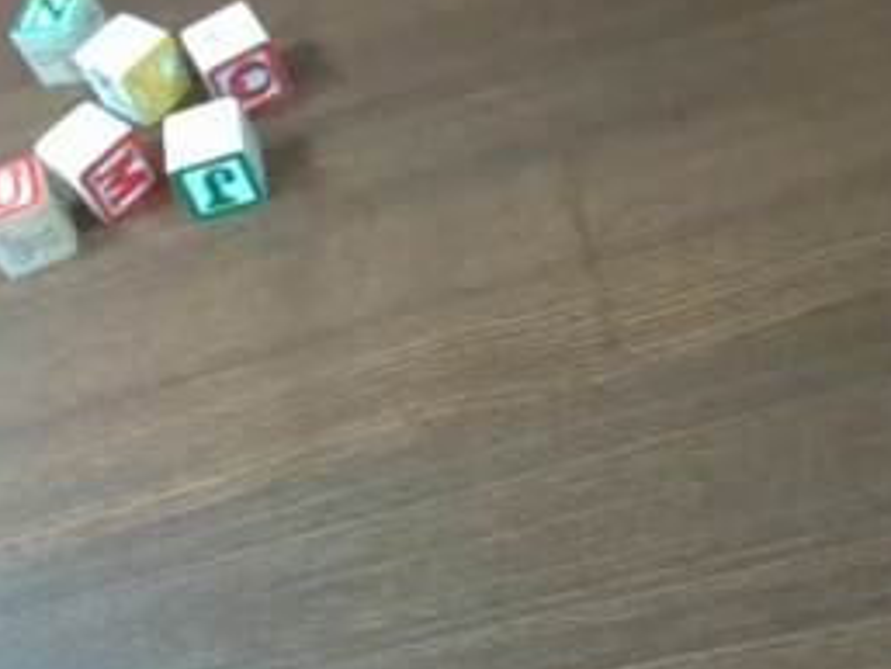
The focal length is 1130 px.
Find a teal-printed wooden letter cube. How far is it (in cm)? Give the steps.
Position in the image: (209, 143)
Edges: (197, 110), (231, 211)
Span in the image = sqrt((231 - 197)**2 + (211 - 110)**2) = 107 px
Actual span ~ 4.0 cm
Distance from the camera = focal length * actual span / span in the image = 1130 * 4.0 / 107 = 42.2 cm
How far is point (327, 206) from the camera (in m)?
0.43
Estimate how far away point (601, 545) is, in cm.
33.5
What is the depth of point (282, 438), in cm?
37.8
